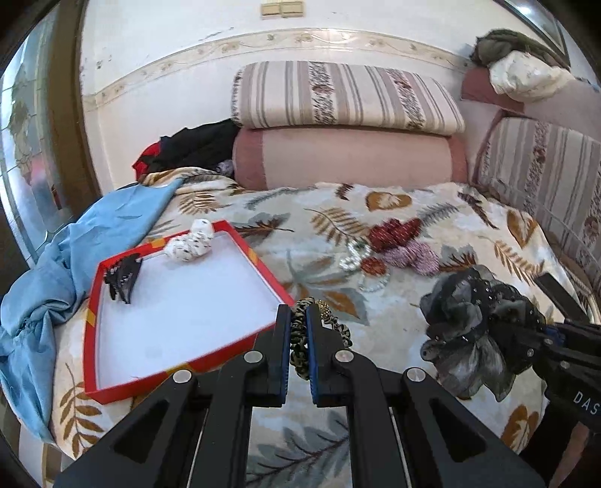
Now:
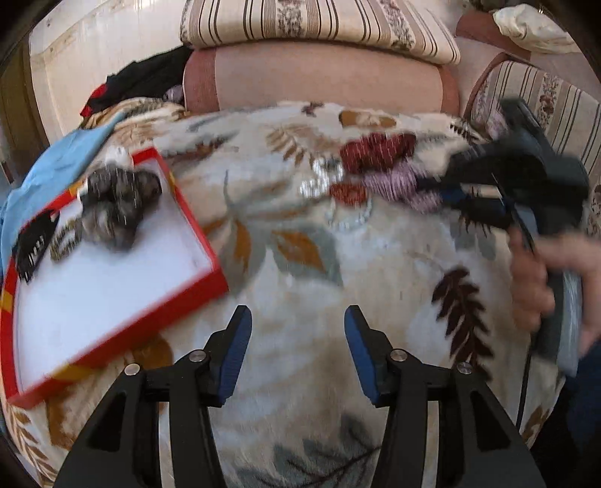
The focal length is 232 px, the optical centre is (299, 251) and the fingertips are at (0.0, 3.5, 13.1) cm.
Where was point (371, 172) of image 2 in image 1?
[389, 250]
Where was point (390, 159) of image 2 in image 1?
[403, 240]
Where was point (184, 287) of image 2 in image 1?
[269, 326]
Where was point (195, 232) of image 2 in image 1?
[273, 288]
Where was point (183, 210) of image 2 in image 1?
[261, 273]
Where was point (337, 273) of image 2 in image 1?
[365, 317]
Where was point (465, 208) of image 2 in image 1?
[455, 271]
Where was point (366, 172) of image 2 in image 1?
[386, 250]
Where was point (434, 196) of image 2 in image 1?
[434, 264]
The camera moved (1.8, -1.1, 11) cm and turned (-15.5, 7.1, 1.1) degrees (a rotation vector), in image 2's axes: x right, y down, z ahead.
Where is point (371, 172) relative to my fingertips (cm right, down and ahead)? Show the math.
Match in image 1: (389, 250)
Lens distortion: too large to triangulate
Depth: about 22.5 cm
Right of the camera: about 7.6 cm
Down from the camera: about -8.4 cm
Offset = (right, down, depth) - fingertips = (7.6, -8.4, 22.5) - (0.0, 3.5, 13.1) = (7.6, -11.9, 9.4) cm
Would closing now pinch that exact spot? no
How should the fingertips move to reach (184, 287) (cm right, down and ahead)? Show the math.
Match in image 1: (269, 326)
Lens distortion: too large to triangulate
Depth: about 11.7 cm
Right of the camera: about -6.4 cm
Down from the camera: about 2.0 cm
Offset = (right, down, depth) - fingertips = (-6.4, 2.0, 11.7) - (0.0, 3.5, 13.1) = (-6.4, -1.5, -1.4) cm
Would closing now pinch that exact spot? no
